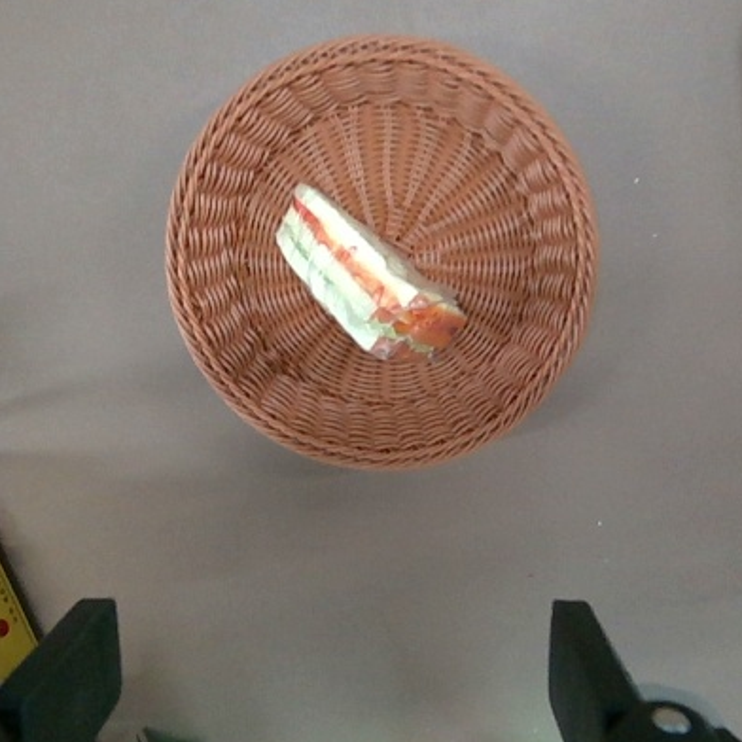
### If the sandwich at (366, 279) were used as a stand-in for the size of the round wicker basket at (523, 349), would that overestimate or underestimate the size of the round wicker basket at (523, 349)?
Underestimate

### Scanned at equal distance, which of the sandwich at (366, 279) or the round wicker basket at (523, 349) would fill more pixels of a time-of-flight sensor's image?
The round wicker basket

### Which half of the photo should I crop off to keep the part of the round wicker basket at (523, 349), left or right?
Left

